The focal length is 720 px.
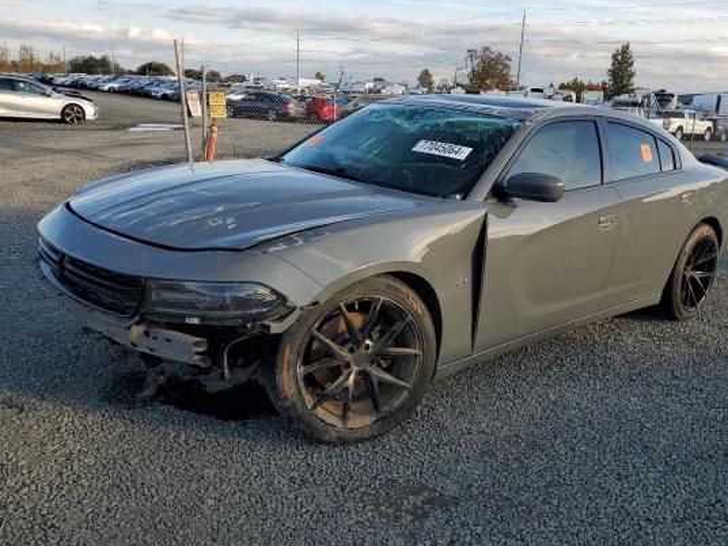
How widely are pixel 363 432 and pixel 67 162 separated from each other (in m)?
11.4

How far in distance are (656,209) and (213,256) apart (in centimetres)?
310

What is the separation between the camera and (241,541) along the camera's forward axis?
2.64 m

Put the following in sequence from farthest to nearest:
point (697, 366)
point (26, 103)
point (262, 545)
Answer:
point (26, 103) > point (697, 366) > point (262, 545)

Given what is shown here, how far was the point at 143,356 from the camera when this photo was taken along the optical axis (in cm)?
359

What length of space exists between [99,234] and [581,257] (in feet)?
8.47

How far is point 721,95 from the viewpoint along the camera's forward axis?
5018 centimetres

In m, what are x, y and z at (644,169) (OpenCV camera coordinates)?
(1.87, -0.69, 4.77)

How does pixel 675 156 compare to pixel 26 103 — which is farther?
pixel 26 103

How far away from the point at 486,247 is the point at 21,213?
6541mm

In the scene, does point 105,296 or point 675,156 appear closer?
point 105,296

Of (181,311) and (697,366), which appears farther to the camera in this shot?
(697,366)

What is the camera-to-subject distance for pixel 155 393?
3.65m

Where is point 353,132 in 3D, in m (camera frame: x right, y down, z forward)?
(-0.06, -0.89, 4.57)

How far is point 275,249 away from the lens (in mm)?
2953

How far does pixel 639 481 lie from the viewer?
3.14 meters

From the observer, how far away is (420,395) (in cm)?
349

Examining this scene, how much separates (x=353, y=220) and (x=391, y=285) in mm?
340

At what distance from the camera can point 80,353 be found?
165 inches

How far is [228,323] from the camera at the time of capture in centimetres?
287

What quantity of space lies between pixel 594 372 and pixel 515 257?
1100 millimetres

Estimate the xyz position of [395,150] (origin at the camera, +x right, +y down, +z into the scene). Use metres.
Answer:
(0.18, -0.70, 4.14)

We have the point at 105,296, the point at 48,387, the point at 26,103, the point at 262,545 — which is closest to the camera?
the point at 262,545
